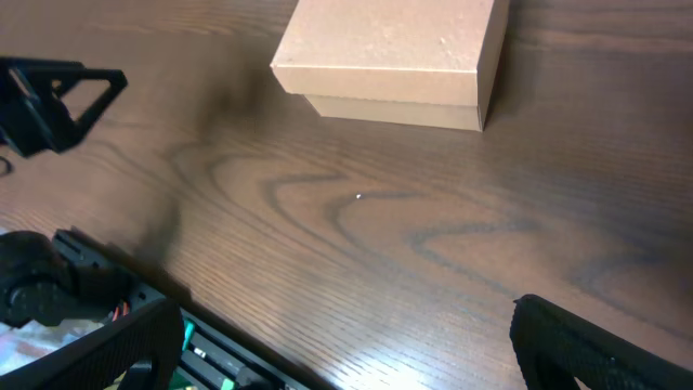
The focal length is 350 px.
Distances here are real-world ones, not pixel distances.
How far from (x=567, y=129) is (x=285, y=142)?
30.8cm

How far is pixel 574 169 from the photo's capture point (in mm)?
307

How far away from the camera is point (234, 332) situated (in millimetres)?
393

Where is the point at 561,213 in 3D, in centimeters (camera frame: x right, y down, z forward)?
(18.8, 1.8, 30.1)

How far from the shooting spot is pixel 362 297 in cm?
34.8

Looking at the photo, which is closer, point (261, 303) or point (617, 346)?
point (617, 346)

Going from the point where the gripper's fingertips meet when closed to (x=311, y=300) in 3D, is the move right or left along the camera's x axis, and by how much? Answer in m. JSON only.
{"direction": "left", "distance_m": 0.033}

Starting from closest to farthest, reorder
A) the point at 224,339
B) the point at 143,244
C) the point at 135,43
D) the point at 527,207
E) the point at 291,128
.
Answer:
1. the point at 527,207
2. the point at 224,339
3. the point at 291,128
4. the point at 143,244
5. the point at 135,43

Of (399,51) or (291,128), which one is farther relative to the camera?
(291,128)

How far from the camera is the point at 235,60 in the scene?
54.0 cm

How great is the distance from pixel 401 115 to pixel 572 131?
15.8cm

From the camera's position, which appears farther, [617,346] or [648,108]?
[648,108]

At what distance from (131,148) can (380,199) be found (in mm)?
447

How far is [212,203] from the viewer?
0.466m

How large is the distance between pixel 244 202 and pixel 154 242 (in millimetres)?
157

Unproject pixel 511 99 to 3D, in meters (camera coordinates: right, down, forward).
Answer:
(0.168, -0.094, 0.349)

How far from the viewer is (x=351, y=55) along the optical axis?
1.013 feet

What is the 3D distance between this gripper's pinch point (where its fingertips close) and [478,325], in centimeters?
24.9

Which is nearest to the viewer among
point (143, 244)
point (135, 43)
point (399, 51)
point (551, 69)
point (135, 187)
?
point (399, 51)

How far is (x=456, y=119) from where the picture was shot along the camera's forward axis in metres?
0.341

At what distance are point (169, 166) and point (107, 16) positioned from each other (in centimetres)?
49.0

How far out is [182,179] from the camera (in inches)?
19.87

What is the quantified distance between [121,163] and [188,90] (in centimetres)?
16.5

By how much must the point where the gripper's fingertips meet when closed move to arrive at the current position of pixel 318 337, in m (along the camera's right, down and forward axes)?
(-0.024, 0.110, 0.258)

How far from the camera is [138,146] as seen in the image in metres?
0.572

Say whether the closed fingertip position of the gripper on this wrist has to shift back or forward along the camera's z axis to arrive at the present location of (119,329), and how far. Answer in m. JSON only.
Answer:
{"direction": "back", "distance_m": 0.022}

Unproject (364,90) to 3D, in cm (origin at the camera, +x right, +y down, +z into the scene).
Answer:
(1.9, -9.5, 32.3)
